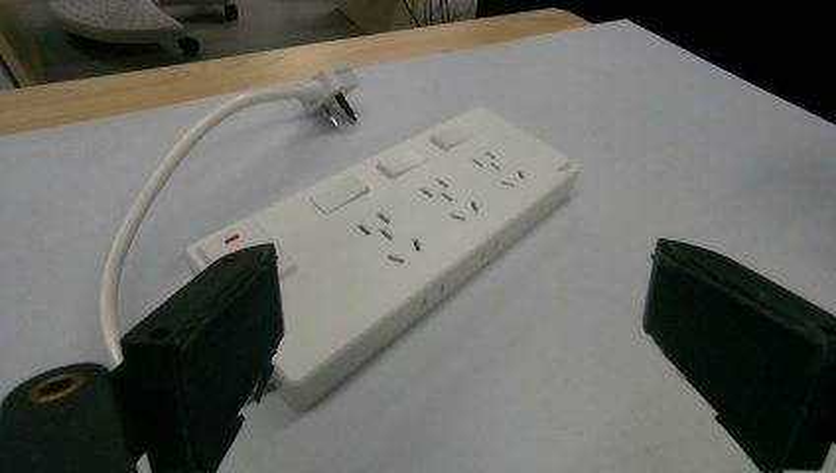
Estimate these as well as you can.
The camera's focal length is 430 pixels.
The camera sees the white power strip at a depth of 20.1 centimetres.
